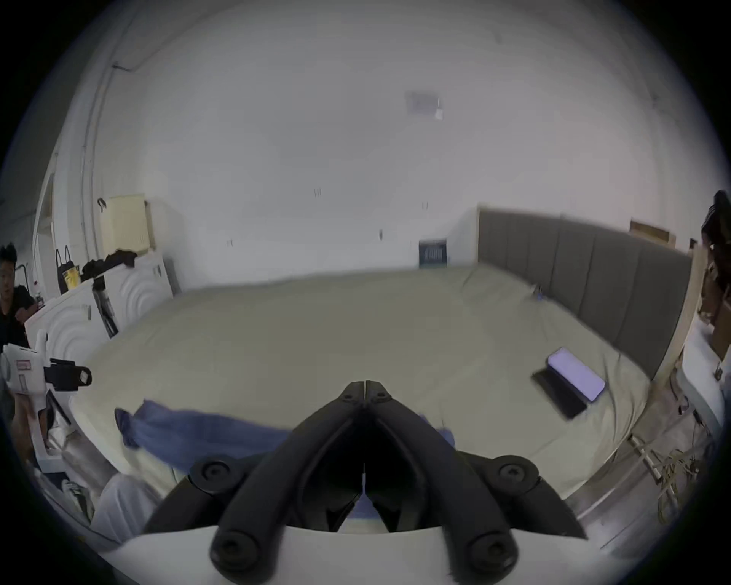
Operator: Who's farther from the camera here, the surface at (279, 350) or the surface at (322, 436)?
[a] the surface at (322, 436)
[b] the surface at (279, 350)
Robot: b
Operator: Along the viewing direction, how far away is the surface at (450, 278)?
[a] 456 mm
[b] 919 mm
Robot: b
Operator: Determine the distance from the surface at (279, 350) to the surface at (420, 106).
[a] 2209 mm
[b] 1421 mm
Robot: b
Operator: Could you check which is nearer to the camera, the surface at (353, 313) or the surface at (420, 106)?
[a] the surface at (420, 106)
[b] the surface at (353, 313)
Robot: b
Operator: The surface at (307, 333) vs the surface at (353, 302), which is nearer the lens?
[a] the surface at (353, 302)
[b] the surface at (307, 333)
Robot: b
